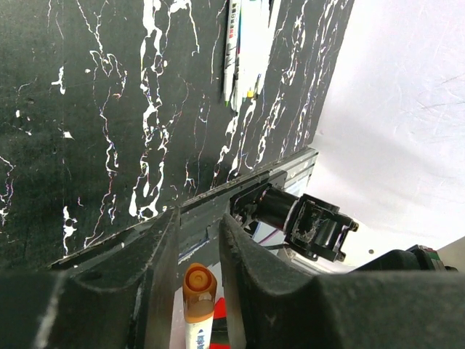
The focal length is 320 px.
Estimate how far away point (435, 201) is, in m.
0.620
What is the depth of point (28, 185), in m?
0.193
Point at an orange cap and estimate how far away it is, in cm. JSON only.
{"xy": [200, 280], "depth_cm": 13.1}
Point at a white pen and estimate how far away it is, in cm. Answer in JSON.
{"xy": [227, 61], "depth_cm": 31.1}
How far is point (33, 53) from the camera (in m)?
0.168
